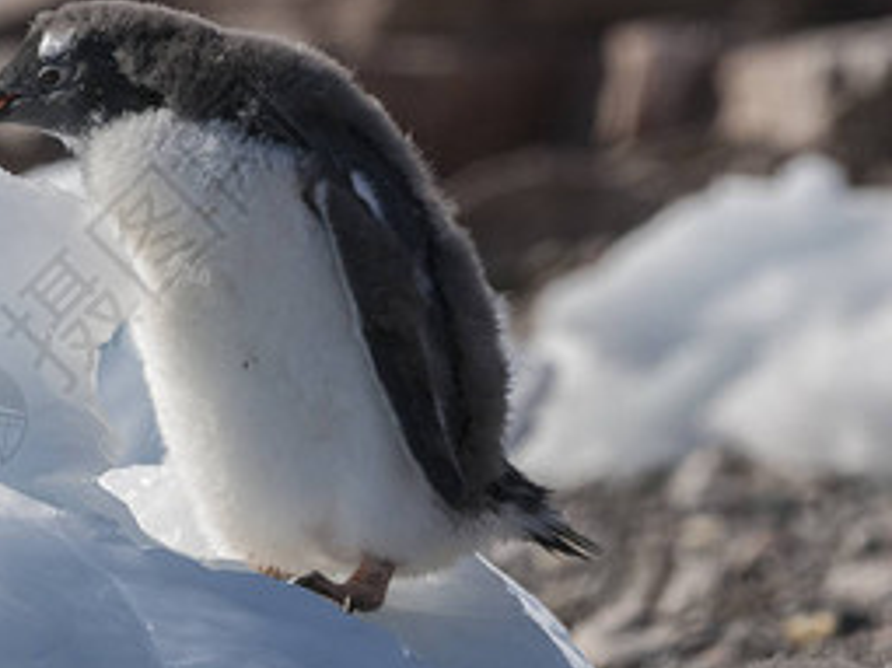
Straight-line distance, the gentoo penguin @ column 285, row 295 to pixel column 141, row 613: 0.33 meters.
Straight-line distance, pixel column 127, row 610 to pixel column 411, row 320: 0.37 meters.
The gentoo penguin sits 1.88 meters from the camera.
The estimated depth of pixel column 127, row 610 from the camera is 1.58 meters.
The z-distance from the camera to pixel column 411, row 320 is 1.86 meters.
